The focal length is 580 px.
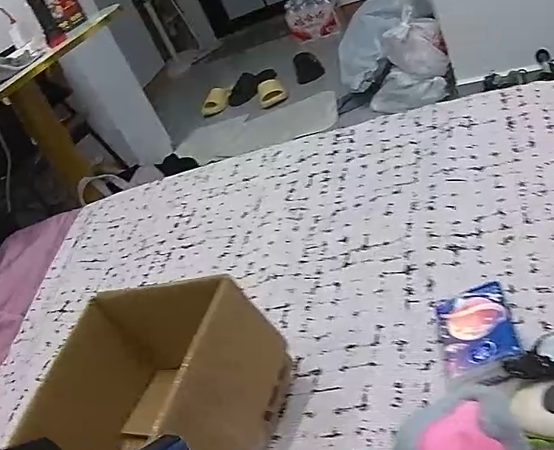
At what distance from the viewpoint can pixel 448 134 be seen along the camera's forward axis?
0.631 m

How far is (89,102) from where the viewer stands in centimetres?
197.0

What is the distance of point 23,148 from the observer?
5.370 ft

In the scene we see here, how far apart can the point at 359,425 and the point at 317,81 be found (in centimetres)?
205.7

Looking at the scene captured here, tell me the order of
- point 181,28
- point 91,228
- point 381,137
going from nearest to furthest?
1. point 381,137
2. point 91,228
3. point 181,28

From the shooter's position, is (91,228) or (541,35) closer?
(91,228)

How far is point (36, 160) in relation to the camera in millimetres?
1640

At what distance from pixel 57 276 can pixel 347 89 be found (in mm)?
1503

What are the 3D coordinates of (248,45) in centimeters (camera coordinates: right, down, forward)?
(-18.4, -102.2, 320.2)

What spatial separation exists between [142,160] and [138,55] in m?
1.310

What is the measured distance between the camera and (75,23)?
128.2cm

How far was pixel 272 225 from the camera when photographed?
2.124 feet

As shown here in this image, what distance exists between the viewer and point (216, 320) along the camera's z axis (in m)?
0.365

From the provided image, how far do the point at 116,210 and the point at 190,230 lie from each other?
21.7 cm

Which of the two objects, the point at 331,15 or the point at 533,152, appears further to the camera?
the point at 331,15

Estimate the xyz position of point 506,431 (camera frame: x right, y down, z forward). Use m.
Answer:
(0.114, 0.104, 0.263)

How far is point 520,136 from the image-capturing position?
57.6cm

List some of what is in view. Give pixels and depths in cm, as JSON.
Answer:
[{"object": "blue packet", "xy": [474, 326], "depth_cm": 38.2}, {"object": "open cardboard box", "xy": [233, 379], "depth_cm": 36.5}]
